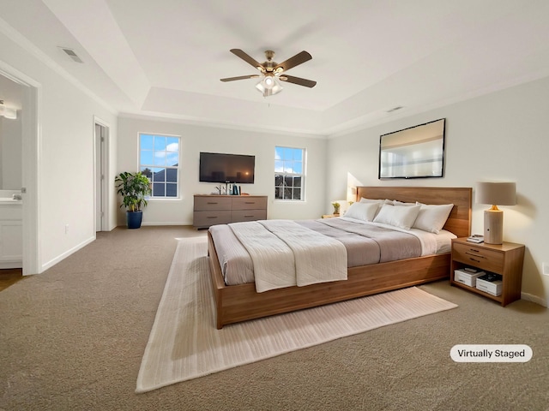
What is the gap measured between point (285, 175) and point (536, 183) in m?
4.95

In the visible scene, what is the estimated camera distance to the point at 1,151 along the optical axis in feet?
11.0

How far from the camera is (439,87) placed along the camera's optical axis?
3.28m

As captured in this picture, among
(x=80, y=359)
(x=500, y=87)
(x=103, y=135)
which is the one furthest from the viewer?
(x=103, y=135)

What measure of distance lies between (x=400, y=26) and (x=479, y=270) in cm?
285

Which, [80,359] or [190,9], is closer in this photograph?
[80,359]

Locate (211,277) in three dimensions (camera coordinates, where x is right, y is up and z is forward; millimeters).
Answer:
(-737, -848, 2861)

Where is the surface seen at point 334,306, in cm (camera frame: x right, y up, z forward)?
(58, -97, 236)

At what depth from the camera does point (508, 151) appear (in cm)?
282

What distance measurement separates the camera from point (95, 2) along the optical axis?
2.30 meters

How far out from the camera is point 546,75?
2.52 m

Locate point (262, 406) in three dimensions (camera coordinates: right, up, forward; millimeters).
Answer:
(-60, -1043, 1269)

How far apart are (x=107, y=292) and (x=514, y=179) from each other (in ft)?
14.9

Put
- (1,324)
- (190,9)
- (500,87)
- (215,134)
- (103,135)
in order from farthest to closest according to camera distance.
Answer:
(215,134) > (103,135) > (500,87) > (190,9) > (1,324)

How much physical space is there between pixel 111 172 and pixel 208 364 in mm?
5112

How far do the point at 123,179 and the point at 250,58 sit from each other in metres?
4.18

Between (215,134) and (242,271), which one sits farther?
(215,134)

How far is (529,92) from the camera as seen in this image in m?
2.65

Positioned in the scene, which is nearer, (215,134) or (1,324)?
(1,324)

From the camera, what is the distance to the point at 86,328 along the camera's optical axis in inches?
73.9

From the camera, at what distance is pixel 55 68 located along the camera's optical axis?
3059mm

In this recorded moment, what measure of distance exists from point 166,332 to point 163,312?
33 cm

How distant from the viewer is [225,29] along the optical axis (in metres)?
2.69
